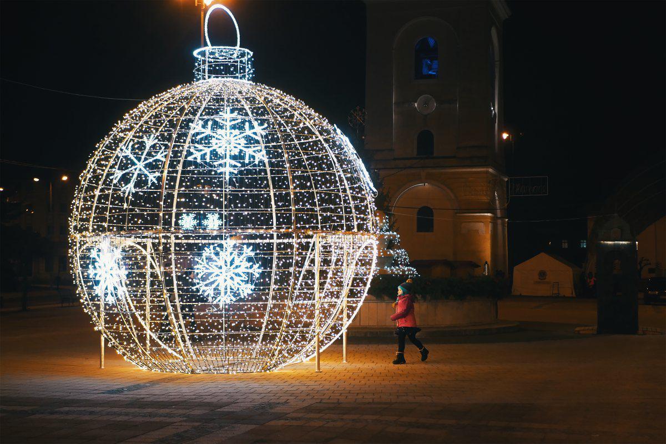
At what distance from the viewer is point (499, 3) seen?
48781 millimetres

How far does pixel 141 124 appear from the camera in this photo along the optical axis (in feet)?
41.3

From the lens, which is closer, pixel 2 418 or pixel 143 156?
pixel 2 418

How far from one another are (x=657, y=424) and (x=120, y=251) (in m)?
7.95

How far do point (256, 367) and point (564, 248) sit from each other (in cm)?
6129

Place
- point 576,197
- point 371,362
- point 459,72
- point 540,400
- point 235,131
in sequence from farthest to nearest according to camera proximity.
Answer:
point 576,197
point 459,72
point 371,362
point 235,131
point 540,400

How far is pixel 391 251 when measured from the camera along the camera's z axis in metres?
23.8

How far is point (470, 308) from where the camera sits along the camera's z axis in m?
19.6

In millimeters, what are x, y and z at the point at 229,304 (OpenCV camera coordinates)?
(-1618, 1288, 12398)

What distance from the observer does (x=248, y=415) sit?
8.62 m

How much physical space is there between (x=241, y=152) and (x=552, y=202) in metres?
51.6

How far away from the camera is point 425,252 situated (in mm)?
47344

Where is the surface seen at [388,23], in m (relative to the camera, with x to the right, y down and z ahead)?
(3.34, -11.90, 47.44)

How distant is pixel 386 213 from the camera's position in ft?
91.9

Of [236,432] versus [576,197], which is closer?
[236,432]

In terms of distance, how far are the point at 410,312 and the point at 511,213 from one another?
46869mm

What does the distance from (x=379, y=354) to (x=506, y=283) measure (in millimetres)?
30875

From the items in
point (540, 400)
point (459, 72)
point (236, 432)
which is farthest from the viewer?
point (459, 72)

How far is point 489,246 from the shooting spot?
4653 centimetres

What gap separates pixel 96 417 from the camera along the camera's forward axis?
28.0ft

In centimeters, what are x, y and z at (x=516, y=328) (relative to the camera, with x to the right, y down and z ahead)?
(474, 275, 2050)

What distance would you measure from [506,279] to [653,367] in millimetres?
33020

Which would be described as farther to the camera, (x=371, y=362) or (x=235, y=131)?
(x=371, y=362)
